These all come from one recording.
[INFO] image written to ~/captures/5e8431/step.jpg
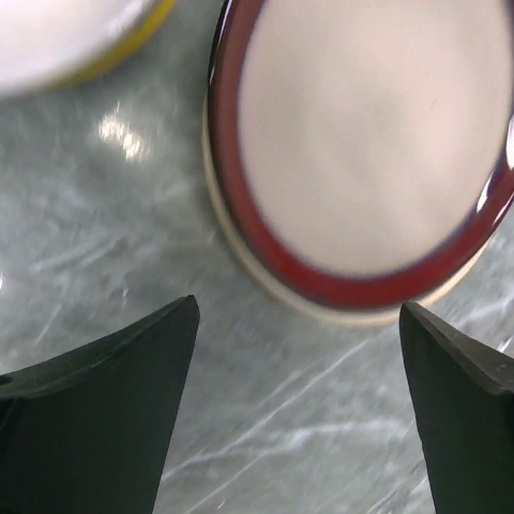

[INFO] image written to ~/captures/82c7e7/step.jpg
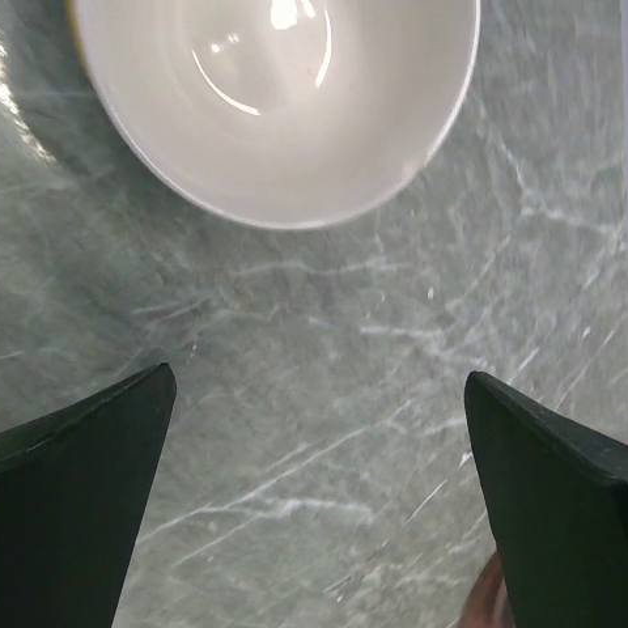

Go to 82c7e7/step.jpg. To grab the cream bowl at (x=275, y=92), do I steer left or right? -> left
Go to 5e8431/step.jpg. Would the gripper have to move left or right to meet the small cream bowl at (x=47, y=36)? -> Left, judging by the image.
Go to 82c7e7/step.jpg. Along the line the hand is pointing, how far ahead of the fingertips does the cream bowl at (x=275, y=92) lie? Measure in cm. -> I'd say 11.0 cm.
